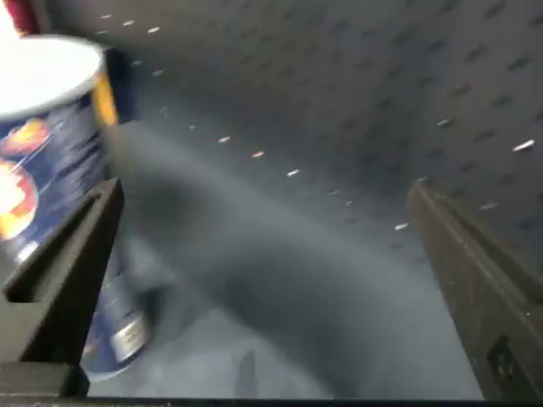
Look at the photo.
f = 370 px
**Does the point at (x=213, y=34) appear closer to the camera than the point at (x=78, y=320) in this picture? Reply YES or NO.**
NO

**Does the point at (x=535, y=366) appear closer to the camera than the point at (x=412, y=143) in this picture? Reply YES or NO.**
YES

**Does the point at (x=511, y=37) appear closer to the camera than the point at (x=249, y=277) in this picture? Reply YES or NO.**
YES

